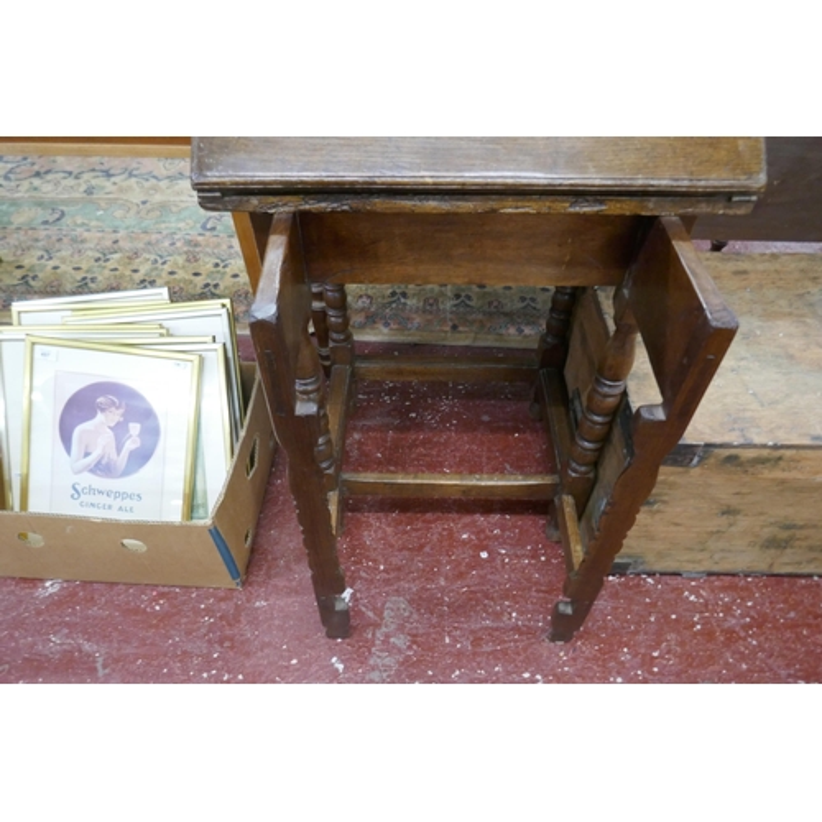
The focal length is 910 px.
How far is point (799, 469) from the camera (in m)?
1.422
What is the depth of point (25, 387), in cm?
168.8
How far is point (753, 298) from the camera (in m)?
1.611
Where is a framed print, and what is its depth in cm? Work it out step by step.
Pixel: (109, 431)
Edges: (27, 337), (189, 515)
Apparent span = √((189 − 27)² + (515 − 337)²) = 241 px
Real span ≈ 45.0 cm
Depth = focal length × real span / apparent span = 910 × 45.0 / 241 = 169.9 cm
